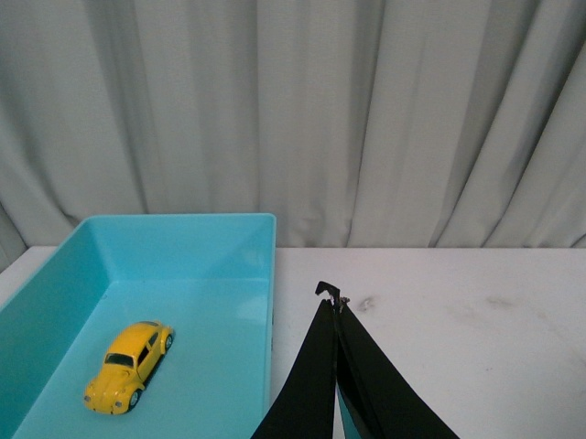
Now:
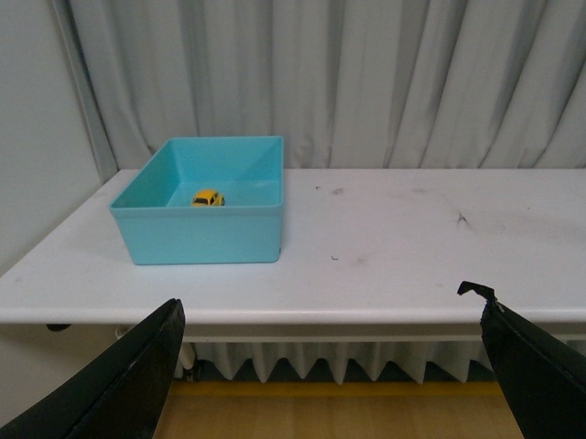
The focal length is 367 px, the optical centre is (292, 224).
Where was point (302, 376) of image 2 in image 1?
hidden
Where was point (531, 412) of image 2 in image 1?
on the gripper
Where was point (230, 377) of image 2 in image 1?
hidden
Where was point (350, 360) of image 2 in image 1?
hidden
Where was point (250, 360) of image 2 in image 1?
hidden
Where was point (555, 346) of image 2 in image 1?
on the gripper
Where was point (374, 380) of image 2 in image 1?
hidden
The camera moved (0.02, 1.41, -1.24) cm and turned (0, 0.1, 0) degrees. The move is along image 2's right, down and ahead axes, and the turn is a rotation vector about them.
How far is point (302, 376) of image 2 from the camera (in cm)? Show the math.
Same point in image 1: hidden, so can't triangulate
Depth by eye ≈ 95.8 cm
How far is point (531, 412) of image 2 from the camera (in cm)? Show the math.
Same point in image 1: it moves with the camera, so can't triangulate
Depth by eye ≈ 8.2 cm
